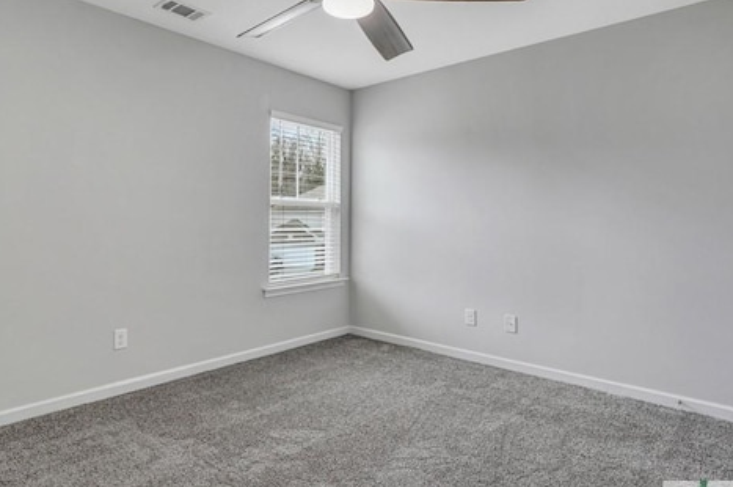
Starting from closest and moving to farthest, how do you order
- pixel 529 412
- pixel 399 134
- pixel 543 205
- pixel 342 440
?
pixel 342 440
pixel 529 412
pixel 543 205
pixel 399 134

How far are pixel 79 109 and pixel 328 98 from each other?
2.20 meters

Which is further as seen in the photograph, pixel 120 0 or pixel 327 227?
pixel 327 227

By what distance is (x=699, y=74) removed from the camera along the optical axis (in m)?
2.97

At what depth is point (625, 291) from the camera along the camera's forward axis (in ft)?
10.7

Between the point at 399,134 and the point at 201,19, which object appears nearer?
the point at 201,19

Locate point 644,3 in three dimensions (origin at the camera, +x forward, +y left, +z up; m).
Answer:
(2.92, -1.59, 1.38)

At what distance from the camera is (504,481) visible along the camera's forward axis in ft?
7.21

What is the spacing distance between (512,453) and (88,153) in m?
2.79

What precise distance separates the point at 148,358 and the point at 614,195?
3170 mm

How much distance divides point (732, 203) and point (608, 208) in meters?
0.62

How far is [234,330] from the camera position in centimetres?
365

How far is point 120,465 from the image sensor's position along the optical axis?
2.15 meters

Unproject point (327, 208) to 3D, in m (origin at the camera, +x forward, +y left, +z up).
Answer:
(4.47, 0.37, 0.33)

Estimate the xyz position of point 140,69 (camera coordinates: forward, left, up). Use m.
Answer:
(2.97, 1.45, 1.11)

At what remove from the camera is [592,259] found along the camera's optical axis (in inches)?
133

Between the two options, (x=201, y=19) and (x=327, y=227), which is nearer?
(x=201, y=19)

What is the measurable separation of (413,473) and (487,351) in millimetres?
1793

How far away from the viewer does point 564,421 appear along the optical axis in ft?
9.36

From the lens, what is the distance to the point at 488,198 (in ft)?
12.5

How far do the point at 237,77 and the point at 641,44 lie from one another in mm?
2683

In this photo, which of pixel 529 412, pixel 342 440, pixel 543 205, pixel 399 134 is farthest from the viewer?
pixel 399 134

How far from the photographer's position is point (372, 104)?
446 cm
